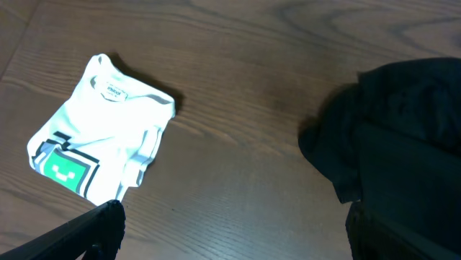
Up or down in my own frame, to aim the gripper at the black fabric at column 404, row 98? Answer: down
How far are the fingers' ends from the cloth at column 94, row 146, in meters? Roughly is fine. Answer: 0.35 meters
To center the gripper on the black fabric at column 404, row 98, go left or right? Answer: right
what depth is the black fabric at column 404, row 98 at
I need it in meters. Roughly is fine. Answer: 0.34 meters
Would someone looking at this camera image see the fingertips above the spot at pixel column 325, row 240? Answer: yes
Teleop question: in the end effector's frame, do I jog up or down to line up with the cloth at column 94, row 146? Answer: down
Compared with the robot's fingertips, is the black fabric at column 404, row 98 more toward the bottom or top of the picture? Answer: top
